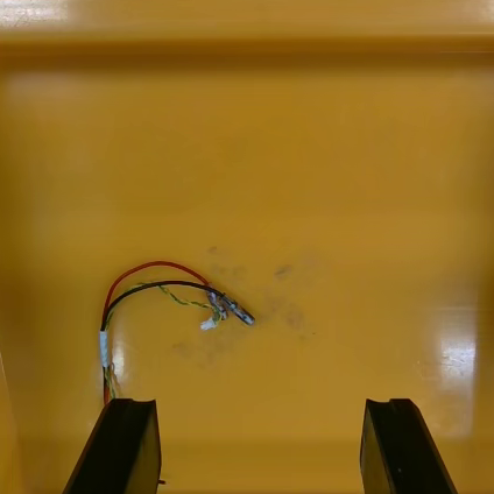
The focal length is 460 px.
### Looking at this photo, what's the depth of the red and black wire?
24.5 centimeters

